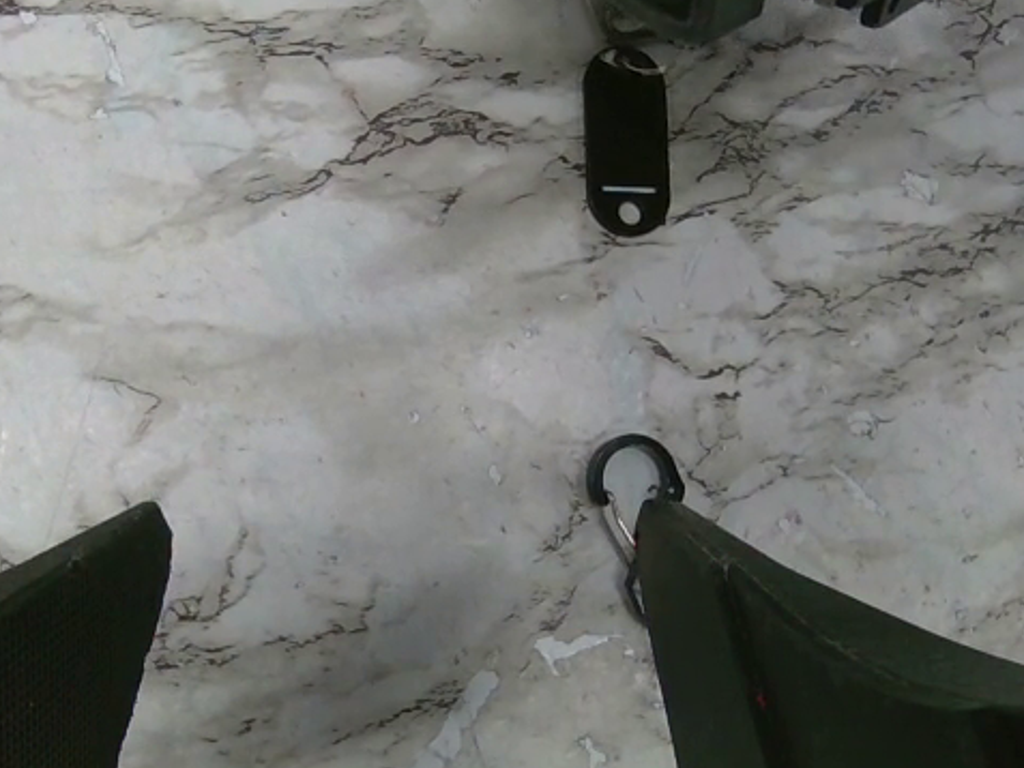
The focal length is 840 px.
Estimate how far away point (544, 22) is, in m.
0.21
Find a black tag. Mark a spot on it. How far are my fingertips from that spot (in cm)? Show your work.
Where the fingertips would meet: at (402, 521), depth ≈ 14.9 cm
Black tag: at (623, 82), depth ≈ 21.3 cm
Forward = object depth − fingertip depth = 21.3 − 14.9 = 6.4 cm
Right of the fingertips ≈ 5.3 cm
Down from the fingertips ≈ -10.4 cm
Straight-line distance = √(forward² + right² + down²) = √(6.4² + 5.3² + (-10.4)²) = 13.3 cm
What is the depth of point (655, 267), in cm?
21.2
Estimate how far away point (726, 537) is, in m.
0.12
